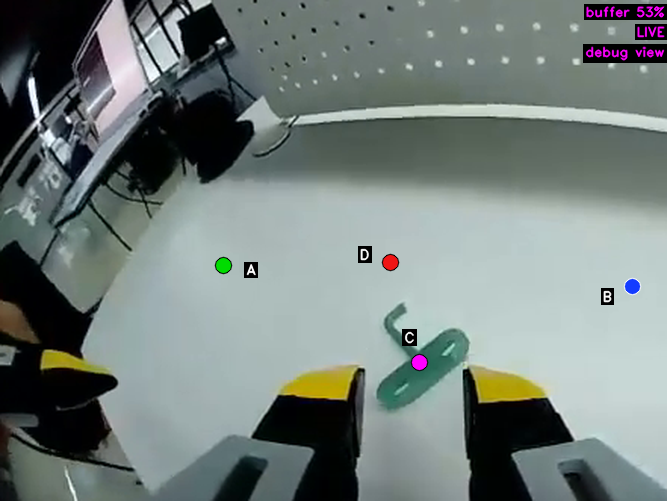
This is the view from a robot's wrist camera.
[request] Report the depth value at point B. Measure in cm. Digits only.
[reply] 10.0
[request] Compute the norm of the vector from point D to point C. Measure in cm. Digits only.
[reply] 6.4
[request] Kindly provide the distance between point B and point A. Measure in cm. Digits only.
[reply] 27.6
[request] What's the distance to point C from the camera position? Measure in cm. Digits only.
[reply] 13.2
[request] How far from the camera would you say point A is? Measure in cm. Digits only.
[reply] 25.5
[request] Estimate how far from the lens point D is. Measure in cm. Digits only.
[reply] 17.9
